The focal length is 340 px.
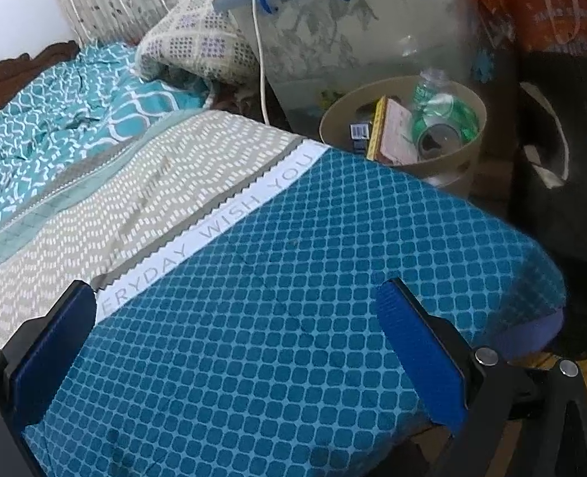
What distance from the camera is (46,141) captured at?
38.92 inches

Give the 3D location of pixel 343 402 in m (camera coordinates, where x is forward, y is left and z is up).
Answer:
(0.187, -0.032, -0.097)

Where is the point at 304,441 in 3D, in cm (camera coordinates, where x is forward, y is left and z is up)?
(17.5, -1.1, -11.8)

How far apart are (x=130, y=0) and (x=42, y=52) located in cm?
88.7

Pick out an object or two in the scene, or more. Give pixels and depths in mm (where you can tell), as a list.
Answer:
- round beige trash bin (454, 162): 331 mm
- orange bag (560, 17)
- green can (440, 131): 342 mm
- plastic bottle (432, 86): 399 mm

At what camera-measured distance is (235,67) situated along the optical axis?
0.655 meters

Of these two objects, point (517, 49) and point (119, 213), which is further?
point (517, 49)

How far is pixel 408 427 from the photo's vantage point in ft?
0.545

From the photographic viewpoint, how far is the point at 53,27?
1.664 m

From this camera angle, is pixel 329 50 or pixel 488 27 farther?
pixel 488 27

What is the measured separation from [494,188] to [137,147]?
64.8cm

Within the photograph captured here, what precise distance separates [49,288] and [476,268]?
45.0 centimetres

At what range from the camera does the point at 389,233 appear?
264 millimetres

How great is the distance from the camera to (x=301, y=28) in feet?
1.660

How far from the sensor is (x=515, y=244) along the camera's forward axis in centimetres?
21.6

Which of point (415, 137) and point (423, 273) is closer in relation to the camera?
point (423, 273)

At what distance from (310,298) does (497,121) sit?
67.1cm

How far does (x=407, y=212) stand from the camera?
26.9 centimetres
